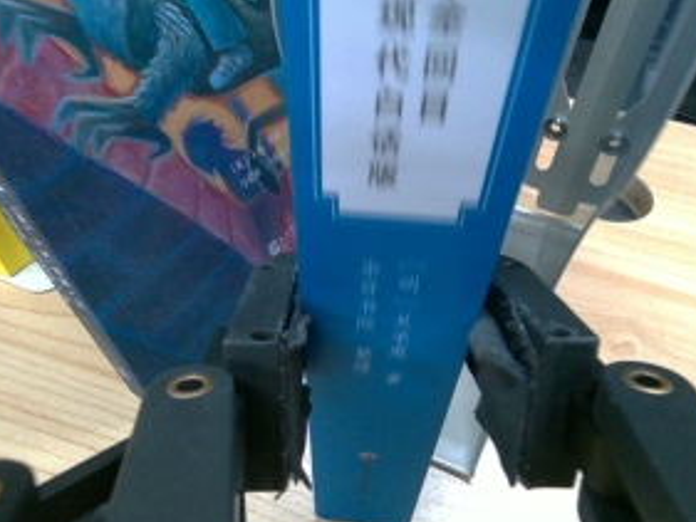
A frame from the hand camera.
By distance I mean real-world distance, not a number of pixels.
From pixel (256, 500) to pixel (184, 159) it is 10.7 cm.
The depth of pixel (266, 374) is 7.2 cm.
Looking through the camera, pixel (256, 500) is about 16.1 cm away.
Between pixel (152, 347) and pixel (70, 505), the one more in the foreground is pixel (70, 505).
